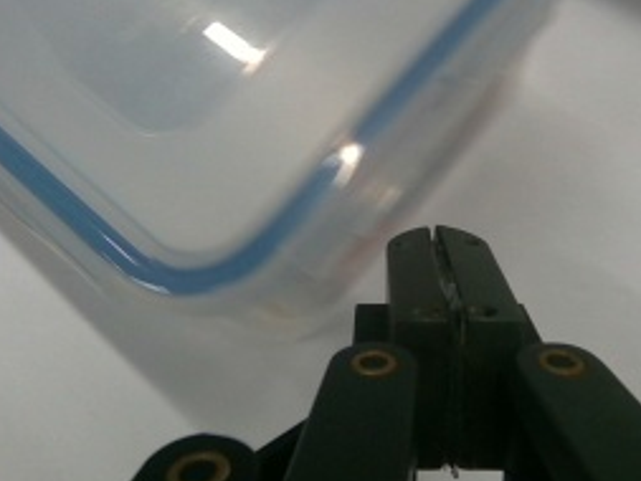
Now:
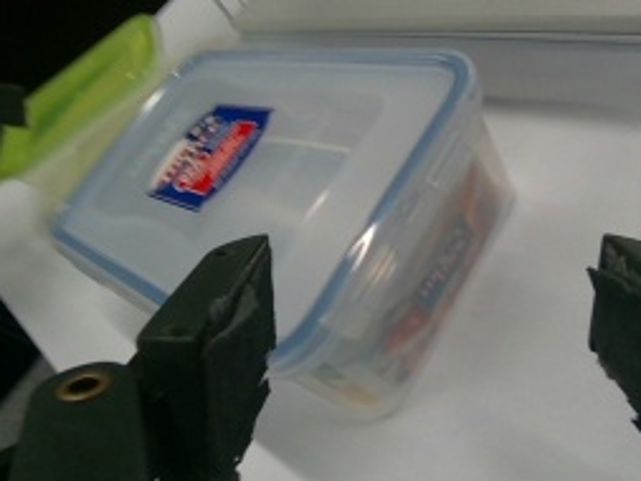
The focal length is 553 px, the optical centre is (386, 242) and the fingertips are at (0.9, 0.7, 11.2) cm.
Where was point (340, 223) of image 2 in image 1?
[315, 99]
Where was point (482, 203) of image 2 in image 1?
[493, 97]
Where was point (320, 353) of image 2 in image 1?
[273, 294]
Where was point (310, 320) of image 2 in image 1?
[261, 245]
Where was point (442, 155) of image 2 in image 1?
[492, 44]
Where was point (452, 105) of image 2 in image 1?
out of view
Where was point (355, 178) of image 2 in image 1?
[350, 23]
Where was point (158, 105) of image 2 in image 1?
out of view
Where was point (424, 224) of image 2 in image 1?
[438, 135]
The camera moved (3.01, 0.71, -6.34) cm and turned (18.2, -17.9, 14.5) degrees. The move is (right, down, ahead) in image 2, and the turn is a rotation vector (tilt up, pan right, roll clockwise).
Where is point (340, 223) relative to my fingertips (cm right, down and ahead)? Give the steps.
In image 1: (315, 99)
Lens distortion: small
Corrected for the turn = (315, 99) rotated by (-18.2, 17.9, -14.5) degrees = (478, 277)
Parallax in x = 478 − 340 = 138 px
Pixels from centre = 478 − 386 = 92 px
Depth = (focal length × move right − pixels from centre × move ahead) / parallax = (553 × 3.01 − 92 × (-6.34)) / 138 = (1664.53 − (-583.28)) / 138 = 2247.81 / 138 = 16.3 cm
Right of the camera = (x − centre x) × depth / focal length = (340 − 386) × 16.3 / 553 = -1.4 cm
Down from the camera = (y − centre y) × depth / focal length = (223 − 242) × 16.3 / 553 = -0.6 cm
From the fingertips = (right, down, depth) − fingertips = (-1.4, -0.6, 16.3) − (0.9, 0.7, 11.2) = (-2.3, -1.3, 5.1) cm
Is that point where the fingertips would close? no
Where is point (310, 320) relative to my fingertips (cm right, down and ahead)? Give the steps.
In image 1: (261, 245)
Lens distortion: small
Corrected for the turn = (261, 245) rotated by (-18.2, 17.9, -14.5) degrees = (462, 436)
Parallax in x = 462 − 310 = 152 px
Pixels from centre = 462 − 386 = 76 px
Depth = (focal length × move right − pixels from centre × move ahead) / parallax = (553 × 3.01 − 76 × (-6.34)) / 152 = (1664.53 − (-481.84)) / 152 = 2146.37 / 152 = 14.1 cm
Right of the camera = (x − centre x) × depth / focal length = (310 − 386) × 14.1 / 553 = -1.9 cm
Down from the camera = (y − centre y) × depth / focal length = (320 − 242) × 14.1 / 553 = 2.0 cm
From the fingertips = (right, down, depth) − fingertips = (-1.9, 2.0, 14.1) − (0.9, 0.7, 11.2) = (-2.8, 1.3, 2.9) cm
Is that point where the fingertips would close? no
